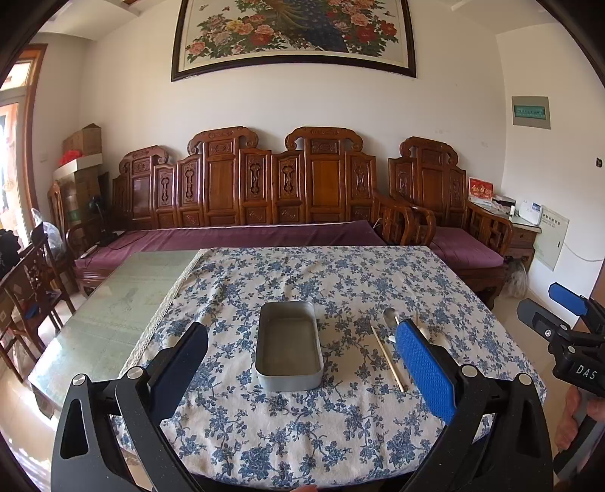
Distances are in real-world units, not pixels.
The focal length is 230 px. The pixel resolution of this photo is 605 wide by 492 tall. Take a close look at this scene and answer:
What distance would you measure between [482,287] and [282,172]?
1.473 meters

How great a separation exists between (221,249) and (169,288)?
298 mm

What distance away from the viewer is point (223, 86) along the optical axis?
4.087 ft

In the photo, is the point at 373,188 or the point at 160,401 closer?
the point at 160,401

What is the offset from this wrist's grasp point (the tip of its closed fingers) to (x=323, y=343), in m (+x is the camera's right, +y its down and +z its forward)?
(0.047, 0.156, 0.360)

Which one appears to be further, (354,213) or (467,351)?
(354,213)

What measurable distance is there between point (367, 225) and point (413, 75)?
48.29 inches

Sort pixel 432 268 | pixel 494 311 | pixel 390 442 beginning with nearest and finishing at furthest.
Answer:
pixel 390 442 → pixel 432 268 → pixel 494 311

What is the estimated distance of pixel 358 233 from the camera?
134.5cm

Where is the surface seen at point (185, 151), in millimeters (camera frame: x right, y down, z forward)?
(-862, -780, 1428)

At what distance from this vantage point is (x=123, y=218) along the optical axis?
149.6cm

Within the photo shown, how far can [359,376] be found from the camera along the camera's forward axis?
0.407 meters

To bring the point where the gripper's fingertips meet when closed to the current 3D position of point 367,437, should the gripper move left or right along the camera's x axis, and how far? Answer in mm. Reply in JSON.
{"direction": "right", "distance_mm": 108}

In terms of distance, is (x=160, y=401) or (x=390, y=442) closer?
(x=160, y=401)

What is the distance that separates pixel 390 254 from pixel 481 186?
139.0cm

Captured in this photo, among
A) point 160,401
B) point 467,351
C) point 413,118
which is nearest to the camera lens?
point 160,401

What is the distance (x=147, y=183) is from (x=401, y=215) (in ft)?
5.854

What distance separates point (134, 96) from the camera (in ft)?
3.838

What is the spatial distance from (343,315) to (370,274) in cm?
23.0

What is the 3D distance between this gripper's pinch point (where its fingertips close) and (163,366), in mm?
80

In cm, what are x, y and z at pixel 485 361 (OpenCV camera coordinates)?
(43.4, 24.7, 38.1)

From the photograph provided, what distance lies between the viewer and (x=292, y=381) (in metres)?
0.363

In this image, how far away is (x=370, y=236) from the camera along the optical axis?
1.316 m

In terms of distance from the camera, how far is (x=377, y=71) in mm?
1202

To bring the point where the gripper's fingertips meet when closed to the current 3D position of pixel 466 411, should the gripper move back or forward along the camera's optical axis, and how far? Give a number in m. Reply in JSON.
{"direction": "back", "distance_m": 0.085}

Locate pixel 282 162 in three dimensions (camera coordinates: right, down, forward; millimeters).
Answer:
(-130, -630, 1450)

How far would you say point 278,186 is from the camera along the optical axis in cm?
148.4
